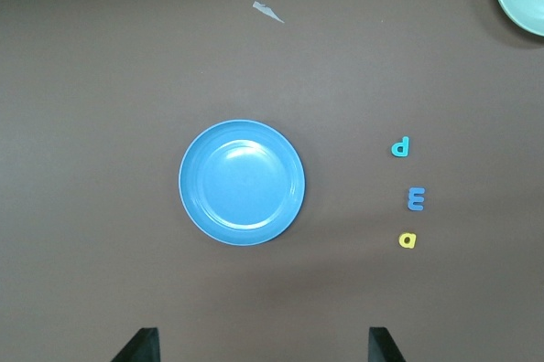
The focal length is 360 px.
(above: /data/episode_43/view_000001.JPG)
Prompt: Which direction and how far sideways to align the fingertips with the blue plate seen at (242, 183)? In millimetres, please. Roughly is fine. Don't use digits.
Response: left: sixty-three millimetres

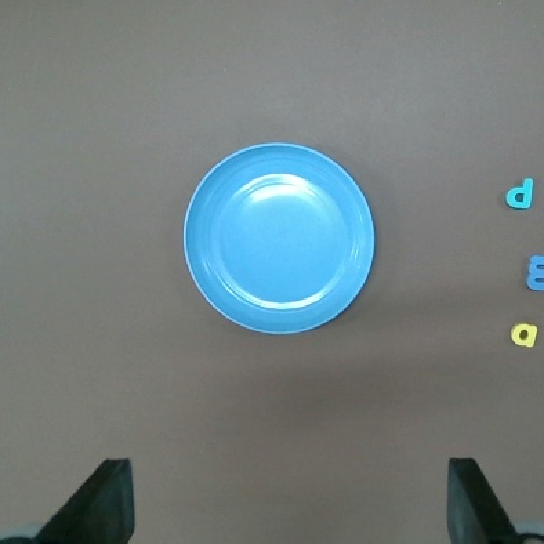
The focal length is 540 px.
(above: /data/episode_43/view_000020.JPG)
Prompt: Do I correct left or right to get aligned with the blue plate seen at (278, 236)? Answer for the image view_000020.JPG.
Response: left

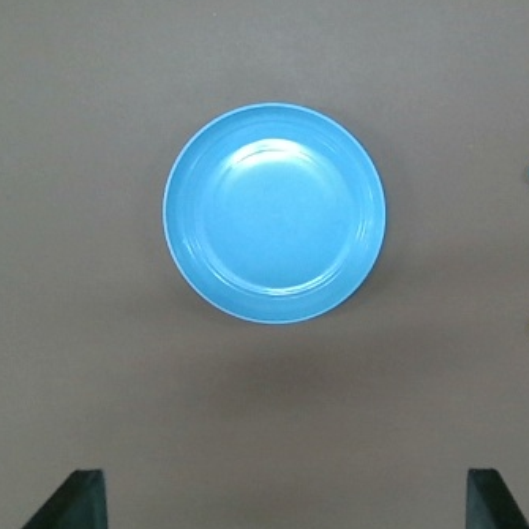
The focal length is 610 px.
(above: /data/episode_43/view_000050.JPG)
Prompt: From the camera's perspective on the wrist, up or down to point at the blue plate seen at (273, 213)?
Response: up

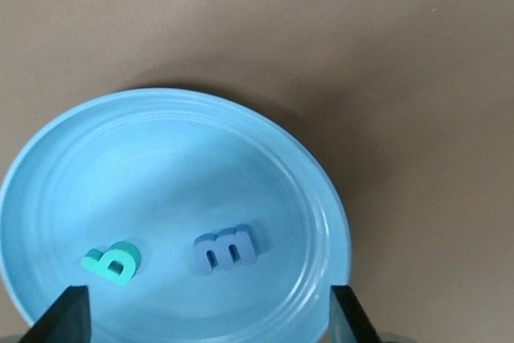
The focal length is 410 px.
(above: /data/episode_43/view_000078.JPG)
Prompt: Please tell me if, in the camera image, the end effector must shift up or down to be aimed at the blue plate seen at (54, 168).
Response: up

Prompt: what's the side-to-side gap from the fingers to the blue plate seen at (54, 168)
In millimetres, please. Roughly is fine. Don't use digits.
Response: left: ninety-two millimetres

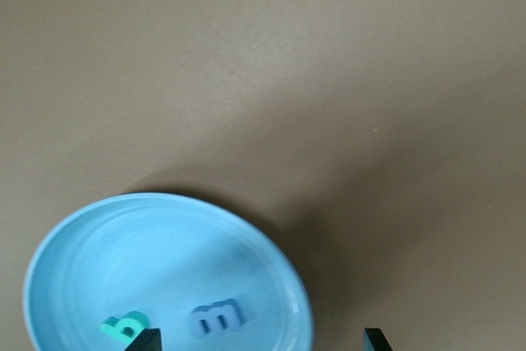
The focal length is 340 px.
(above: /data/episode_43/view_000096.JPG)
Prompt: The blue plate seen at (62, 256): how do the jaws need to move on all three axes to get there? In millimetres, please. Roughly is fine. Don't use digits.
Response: left: one hundred forty-two millimetres, up: twenty-two millimetres, forward: sixty-nine millimetres

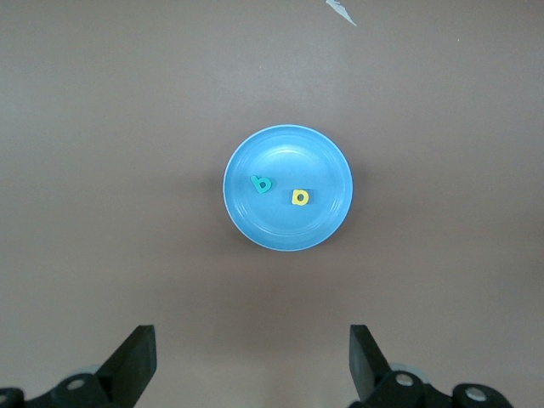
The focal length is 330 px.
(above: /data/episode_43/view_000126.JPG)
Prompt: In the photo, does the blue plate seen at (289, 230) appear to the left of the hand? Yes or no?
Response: no

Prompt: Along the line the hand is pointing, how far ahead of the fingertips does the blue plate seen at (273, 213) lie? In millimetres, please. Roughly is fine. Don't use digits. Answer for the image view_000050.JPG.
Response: four hundred seven millimetres

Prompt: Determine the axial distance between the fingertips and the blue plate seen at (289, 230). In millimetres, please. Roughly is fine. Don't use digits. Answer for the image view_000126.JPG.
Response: three hundred seventy-three millimetres

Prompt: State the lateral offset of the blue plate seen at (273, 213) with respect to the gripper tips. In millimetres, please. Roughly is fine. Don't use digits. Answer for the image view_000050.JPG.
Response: left: thirty-nine millimetres

